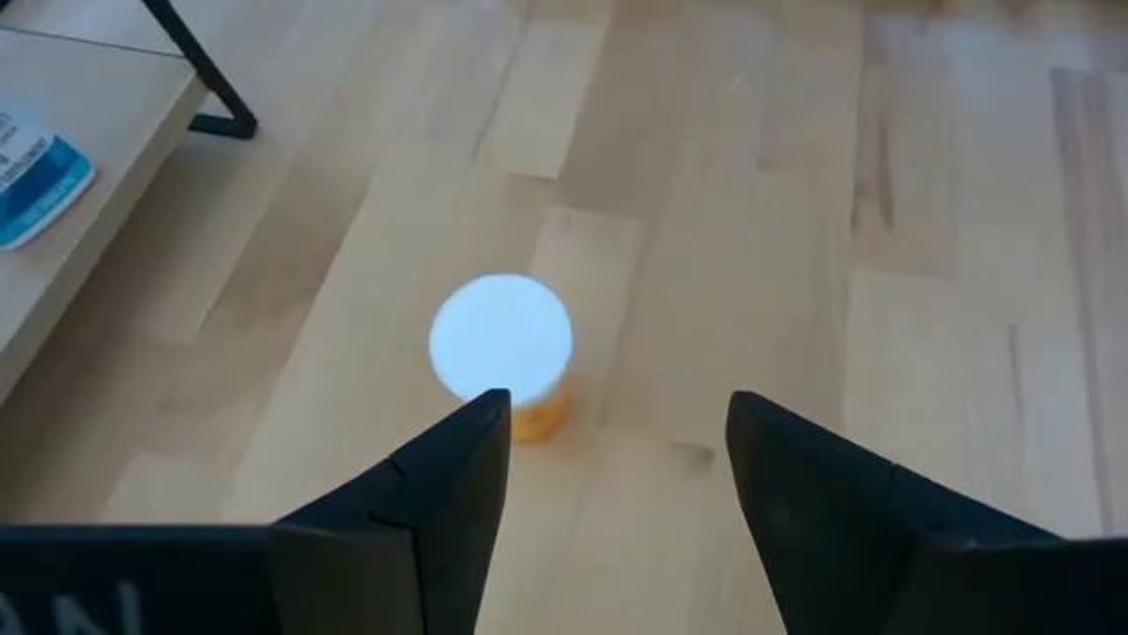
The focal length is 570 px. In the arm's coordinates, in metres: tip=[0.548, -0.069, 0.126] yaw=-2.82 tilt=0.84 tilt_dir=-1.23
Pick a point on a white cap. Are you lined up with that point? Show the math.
White cap: at (503, 325)
Where the gripper would land, going straight down: (606, 526)
Gap right in the image ≈ -0.033 m
Gap up in the image ≈ 0.050 m
Image right, in the arm's axes = (cos(yaw), sin(yaw)) = (cos(-2.82), sin(-2.82)) = (-0.949, -0.316)
Image up, in the arm's axes = (-sin(yaw), cos(yaw)) = (0.316, -0.949)
Move = gap right × image right + gap up × image up = -0.033 × (-0.949, -0.316) + 0.050 × (0.316, -0.949) = (0.047, -0.037) m
Goal = tip + move = (0.548, -0.069) + (0.047, -0.037) = (0.595, -0.106) m
Distance to move = √(0.047² + (-0.037)²) = 0.060 m
Lined up (within 0.02 m)? 0.060 ≥ 0.02, so no
